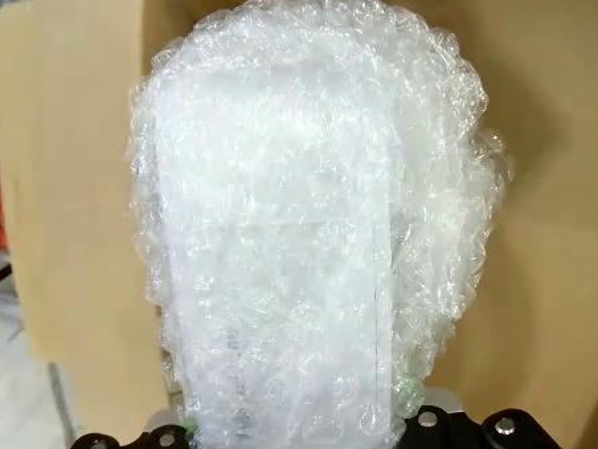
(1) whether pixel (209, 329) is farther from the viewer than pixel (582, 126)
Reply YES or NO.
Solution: NO.
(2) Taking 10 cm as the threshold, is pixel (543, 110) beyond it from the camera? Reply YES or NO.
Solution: YES.
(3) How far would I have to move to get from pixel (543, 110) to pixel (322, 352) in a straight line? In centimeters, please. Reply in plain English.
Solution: Just about 14.5 cm.
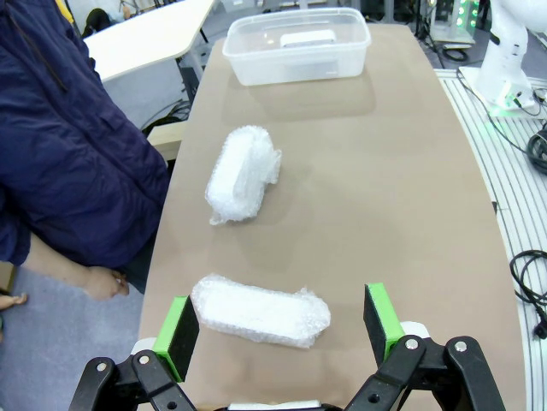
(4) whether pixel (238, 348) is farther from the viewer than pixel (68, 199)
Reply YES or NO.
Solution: NO.
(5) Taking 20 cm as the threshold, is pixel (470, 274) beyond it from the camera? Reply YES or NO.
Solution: YES.
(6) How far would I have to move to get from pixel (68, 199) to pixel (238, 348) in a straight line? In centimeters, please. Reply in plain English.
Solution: Just about 40.6 cm.
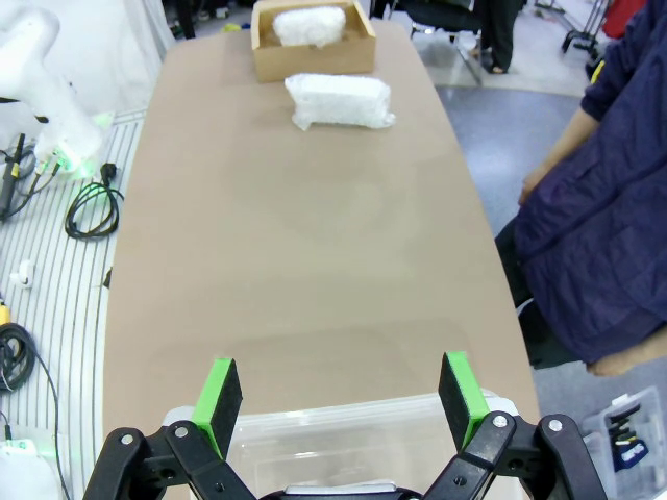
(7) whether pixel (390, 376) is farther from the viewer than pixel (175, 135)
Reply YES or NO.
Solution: NO.
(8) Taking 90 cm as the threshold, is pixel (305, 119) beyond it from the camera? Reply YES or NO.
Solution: NO.
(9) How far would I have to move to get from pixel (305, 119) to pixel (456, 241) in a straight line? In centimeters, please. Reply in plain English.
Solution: Just about 33.0 cm.
